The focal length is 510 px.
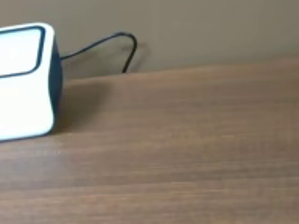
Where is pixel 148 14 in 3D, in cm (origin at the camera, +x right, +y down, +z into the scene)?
(0.0, -12.1, 62.0)

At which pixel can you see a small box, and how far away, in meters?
(11, 83), 0.521 meters

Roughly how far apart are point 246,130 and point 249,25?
0.590 ft

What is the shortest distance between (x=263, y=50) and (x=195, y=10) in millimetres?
100

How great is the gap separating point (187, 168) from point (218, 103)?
11.8 cm

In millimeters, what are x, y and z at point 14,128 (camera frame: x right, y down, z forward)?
(-140, 16, 534)

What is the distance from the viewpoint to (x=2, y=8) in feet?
2.10

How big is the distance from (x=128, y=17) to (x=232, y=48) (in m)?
0.14

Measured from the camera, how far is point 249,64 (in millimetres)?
609

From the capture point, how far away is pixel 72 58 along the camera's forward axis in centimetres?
66.2

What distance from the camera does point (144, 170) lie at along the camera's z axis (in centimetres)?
45.4

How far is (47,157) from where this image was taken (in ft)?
1.64

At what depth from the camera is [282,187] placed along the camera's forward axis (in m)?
0.40

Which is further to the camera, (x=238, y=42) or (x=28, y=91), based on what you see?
(x=238, y=42)

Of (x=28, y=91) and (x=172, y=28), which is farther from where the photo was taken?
(x=172, y=28)

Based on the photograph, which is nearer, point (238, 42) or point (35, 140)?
point (35, 140)

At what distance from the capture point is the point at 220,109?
0.53m

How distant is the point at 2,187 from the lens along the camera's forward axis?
467 mm
